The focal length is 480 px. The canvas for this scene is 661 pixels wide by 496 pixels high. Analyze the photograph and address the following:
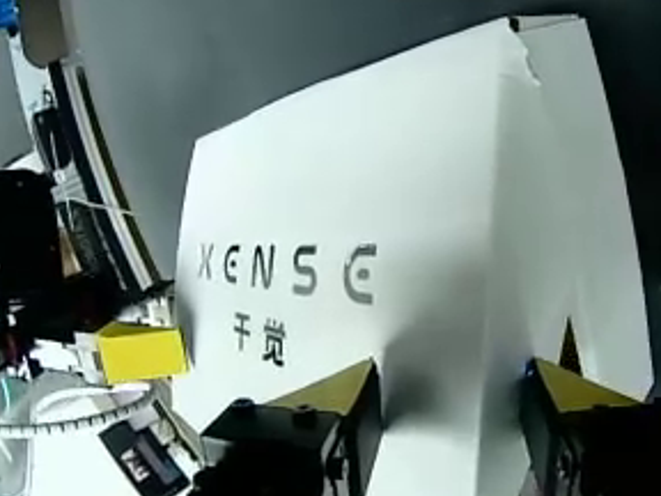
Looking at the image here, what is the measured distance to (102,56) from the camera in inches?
20.59

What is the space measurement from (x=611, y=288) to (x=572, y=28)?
7.8cm

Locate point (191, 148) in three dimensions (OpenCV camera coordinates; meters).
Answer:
(-0.117, -0.078, 0.383)

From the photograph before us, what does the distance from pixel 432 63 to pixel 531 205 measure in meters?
0.05

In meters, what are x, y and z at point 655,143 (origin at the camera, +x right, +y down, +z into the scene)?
(0.093, -0.030, 0.115)

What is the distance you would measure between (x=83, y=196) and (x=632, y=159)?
1.35 m

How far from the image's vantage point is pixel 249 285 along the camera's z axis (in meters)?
0.20

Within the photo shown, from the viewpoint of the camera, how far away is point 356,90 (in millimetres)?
143

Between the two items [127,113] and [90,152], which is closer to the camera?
[127,113]

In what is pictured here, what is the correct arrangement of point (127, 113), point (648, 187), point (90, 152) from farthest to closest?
1. point (90, 152)
2. point (127, 113)
3. point (648, 187)

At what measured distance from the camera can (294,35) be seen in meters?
0.22

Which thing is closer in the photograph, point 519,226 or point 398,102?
point 519,226

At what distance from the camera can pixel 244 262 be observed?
0.682 ft

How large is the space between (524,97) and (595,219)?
4.2cm

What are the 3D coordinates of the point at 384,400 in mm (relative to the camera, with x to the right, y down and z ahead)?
(13, 42, 128)

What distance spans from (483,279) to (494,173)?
0.080ft

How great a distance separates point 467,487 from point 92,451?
138.40 inches

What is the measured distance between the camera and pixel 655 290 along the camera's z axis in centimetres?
13.5

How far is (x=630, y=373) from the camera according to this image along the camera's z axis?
13.5 centimetres

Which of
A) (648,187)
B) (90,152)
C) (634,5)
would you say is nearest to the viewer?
(634,5)

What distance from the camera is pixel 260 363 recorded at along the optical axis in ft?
0.62

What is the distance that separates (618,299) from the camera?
0.421 ft

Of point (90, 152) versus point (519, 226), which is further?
point (90, 152)
